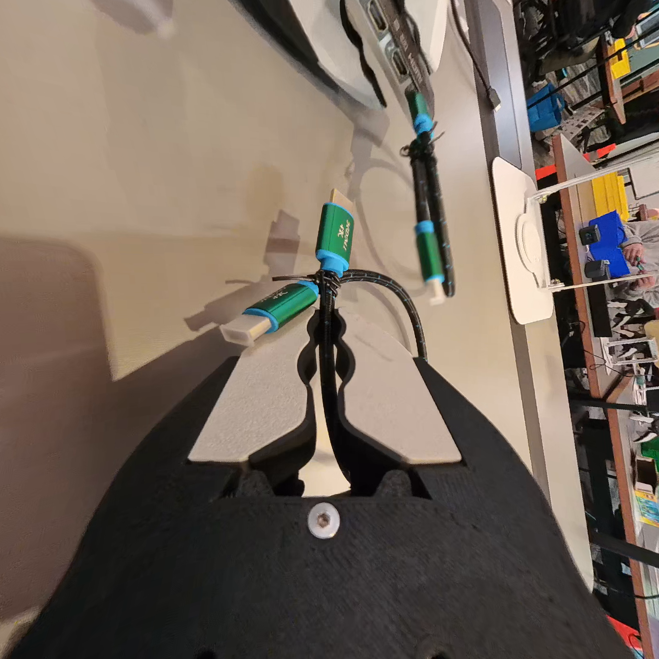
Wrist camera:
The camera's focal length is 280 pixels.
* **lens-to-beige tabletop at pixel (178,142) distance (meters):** 0.138
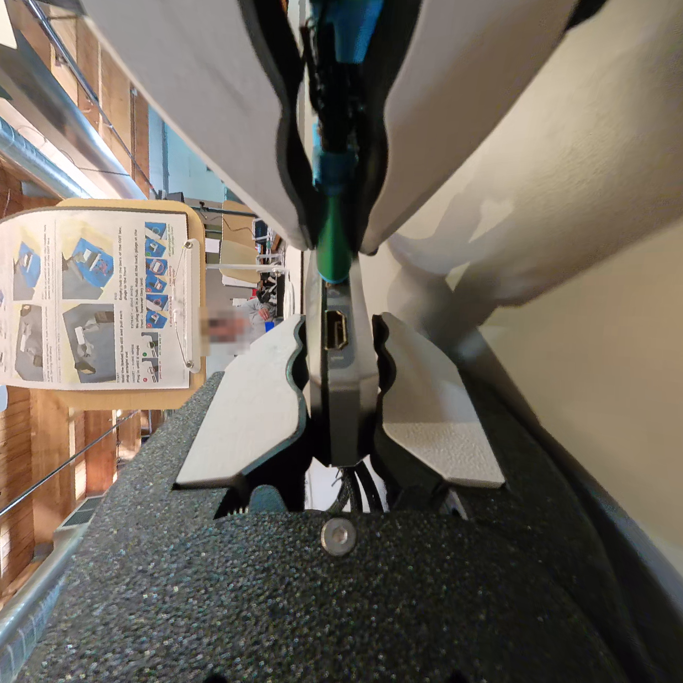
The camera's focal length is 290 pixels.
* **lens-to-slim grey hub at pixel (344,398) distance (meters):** 0.074
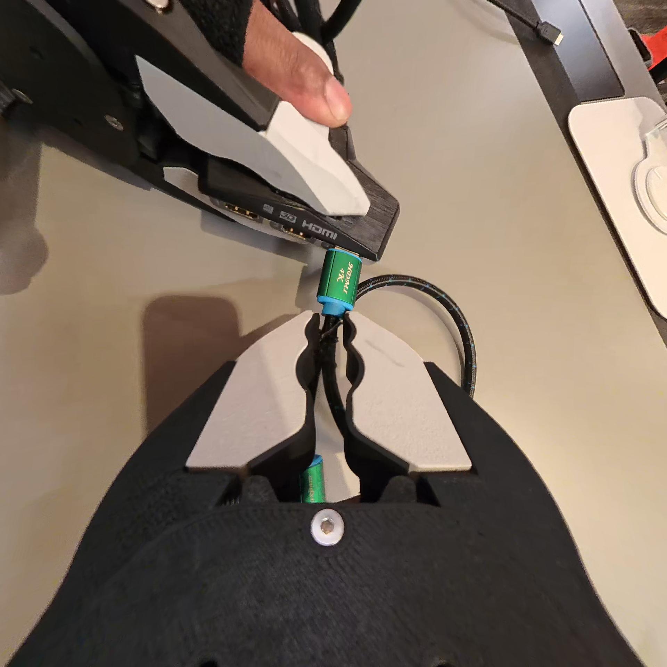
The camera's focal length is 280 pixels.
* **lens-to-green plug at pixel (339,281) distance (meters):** 0.135
